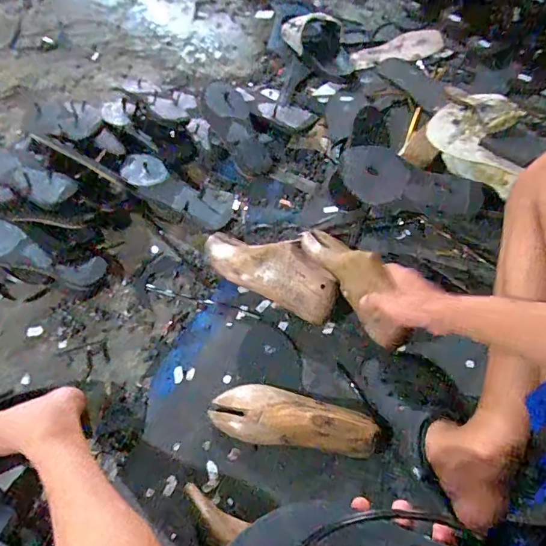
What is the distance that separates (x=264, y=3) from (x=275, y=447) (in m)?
1.032

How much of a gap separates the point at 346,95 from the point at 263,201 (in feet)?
0.986

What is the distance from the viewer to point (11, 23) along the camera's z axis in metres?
1.115

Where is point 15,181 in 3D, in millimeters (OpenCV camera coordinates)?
(-434, -154, 741)

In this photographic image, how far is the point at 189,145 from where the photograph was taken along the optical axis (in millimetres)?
856

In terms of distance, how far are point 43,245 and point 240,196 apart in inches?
13.70

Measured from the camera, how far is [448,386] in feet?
1.698

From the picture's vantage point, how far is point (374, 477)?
533 millimetres

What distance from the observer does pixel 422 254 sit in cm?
74.4

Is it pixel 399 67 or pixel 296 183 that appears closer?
pixel 296 183

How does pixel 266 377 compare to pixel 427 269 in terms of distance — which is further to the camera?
pixel 427 269

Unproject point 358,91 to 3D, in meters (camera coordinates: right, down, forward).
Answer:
(0.173, -0.370, 0.895)

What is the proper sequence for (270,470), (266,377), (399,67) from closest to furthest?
1. (270,470)
2. (266,377)
3. (399,67)

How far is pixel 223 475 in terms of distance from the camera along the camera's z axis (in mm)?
592

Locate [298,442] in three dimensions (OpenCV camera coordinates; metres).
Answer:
(0.033, 0.221, 0.572)

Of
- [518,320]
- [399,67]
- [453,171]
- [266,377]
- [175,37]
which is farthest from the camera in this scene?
[175,37]

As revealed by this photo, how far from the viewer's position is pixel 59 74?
1047mm

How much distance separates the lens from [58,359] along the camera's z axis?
70.5 cm

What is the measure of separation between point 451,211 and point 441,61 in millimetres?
413

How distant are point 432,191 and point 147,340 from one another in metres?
0.531

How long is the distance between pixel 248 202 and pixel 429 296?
1.330ft

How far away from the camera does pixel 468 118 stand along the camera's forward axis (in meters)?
0.707

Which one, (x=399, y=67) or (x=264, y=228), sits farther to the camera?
(x=399, y=67)
